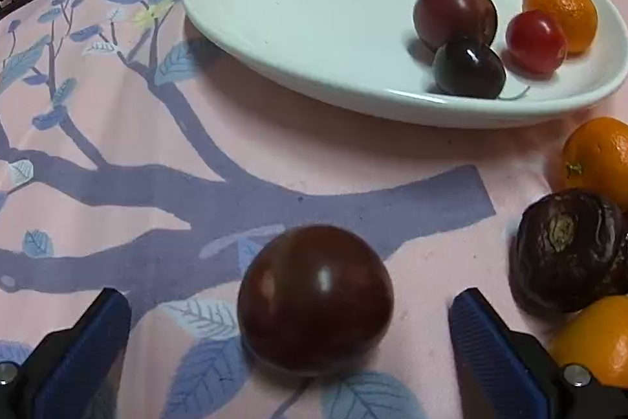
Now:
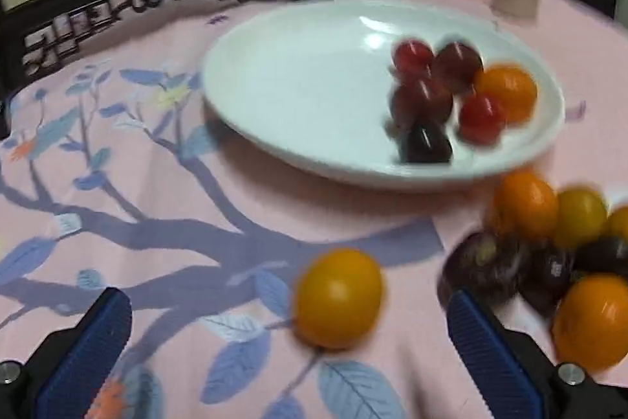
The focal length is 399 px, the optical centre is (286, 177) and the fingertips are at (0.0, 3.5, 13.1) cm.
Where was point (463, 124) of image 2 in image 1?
[513, 47]
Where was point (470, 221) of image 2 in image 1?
[528, 177]
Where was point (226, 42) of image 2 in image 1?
out of view
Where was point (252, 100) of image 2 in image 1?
[246, 14]
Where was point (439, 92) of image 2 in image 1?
[480, 6]
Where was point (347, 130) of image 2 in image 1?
[367, 50]
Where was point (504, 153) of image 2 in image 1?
[565, 88]
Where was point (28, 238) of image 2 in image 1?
out of view
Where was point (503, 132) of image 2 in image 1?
[562, 62]
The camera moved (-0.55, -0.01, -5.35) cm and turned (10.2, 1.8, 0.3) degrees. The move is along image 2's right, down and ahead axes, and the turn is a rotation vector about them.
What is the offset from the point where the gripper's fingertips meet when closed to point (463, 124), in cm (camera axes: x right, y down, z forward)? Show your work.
Match in image 1: (513, 47)
Lens distortion: too large to triangulate
Estimated depth ≈ 22.2 cm
Right of the camera ≈ 10.7 cm
Down from the camera ≈ -3.2 cm
From the fingertips = (right, down, depth) − fingertips = (10.7, -3.2, 22.2) − (0.0, 3.5, 13.1) = (10.7, -6.7, 9.1) cm
Between the fingers? no
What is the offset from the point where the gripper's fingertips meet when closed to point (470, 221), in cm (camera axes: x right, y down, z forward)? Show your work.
Match in image 1: (528, 177)
Lens distortion: too large to triangulate
Estimated depth ≈ 19.2 cm
Right of the camera ≈ 9.6 cm
Down from the camera ≈ 2.3 cm
From the fingertips = (right, down, depth) − fingertips = (9.6, 2.3, 19.2) − (0.0, 3.5, 13.1) = (9.6, -1.2, 6.1) cm
Between the fingers? no
